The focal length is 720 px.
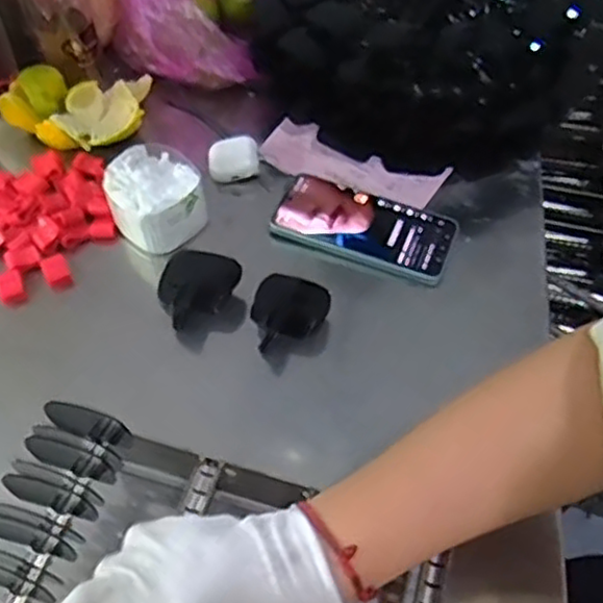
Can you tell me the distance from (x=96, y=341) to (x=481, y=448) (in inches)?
14.15

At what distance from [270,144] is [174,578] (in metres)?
0.463

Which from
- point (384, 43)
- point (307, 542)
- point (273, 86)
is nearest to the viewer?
point (307, 542)

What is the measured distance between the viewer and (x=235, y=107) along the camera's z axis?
77.1 centimetres

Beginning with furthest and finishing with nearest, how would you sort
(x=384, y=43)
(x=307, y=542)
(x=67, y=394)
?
(x=384, y=43) > (x=67, y=394) > (x=307, y=542)

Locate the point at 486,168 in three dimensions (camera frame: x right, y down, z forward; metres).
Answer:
(0.188, -0.135, 0.725)

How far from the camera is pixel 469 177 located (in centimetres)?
73.1

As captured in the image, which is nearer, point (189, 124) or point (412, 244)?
point (412, 244)

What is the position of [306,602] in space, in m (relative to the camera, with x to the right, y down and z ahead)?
(0.003, 0.151, 0.365)

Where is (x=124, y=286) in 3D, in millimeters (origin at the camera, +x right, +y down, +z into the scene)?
(-157, -13, 650)

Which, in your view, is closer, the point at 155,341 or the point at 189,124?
the point at 155,341

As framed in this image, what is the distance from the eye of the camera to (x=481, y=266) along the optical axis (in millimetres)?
662

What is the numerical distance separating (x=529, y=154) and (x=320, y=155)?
0.713ft

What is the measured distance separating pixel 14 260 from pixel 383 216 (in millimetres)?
329

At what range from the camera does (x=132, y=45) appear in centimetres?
76.9

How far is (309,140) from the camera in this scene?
731mm

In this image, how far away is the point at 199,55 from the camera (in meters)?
0.724

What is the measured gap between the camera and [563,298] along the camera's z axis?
41.42 inches

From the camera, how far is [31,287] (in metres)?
0.633

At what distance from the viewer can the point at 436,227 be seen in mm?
655

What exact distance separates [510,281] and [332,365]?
18.3 centimetres

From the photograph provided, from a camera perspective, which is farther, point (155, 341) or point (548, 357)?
point (155, 341)

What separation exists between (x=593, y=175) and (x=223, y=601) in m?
1.129
